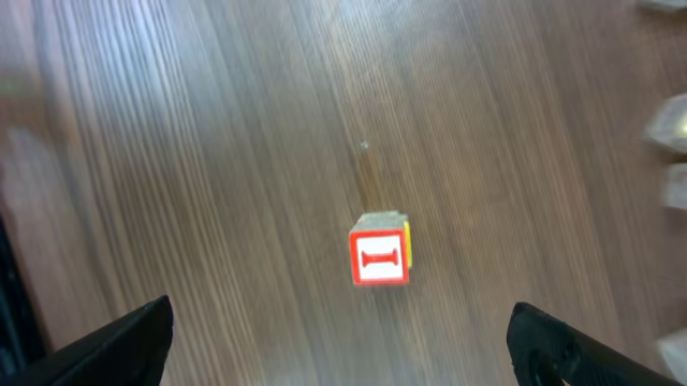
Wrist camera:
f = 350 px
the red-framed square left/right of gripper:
right
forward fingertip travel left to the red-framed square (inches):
3
